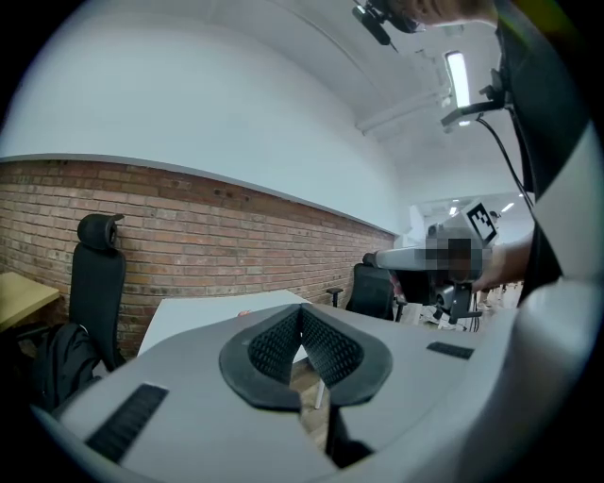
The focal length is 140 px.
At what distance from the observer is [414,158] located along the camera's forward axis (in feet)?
7.880

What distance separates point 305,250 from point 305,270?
16.5 centimetres

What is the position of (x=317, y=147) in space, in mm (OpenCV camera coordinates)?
(136, -784, 1082)

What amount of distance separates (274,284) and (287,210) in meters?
0.547

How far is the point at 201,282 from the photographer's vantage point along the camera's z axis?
0.674 metres

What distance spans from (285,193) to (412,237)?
11.921 feet

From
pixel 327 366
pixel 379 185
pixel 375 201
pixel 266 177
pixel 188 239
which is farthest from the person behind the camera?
pixel 379 185

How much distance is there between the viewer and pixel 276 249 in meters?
0.991

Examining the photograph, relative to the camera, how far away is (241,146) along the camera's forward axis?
68.1 cm

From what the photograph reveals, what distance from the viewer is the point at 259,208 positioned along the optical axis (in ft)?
2.973

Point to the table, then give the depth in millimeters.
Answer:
[199, 316], 492 millimeters

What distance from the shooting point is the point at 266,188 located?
0.807 metres

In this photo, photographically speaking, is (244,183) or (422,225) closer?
(244,183)

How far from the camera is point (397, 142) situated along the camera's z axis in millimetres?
2133

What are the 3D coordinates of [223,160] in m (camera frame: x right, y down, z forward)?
(-0.404, -0.408, 0.625)

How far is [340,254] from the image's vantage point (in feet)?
4.856

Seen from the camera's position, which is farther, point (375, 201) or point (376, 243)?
point (376, 243)

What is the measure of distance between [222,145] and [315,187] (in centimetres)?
69.4
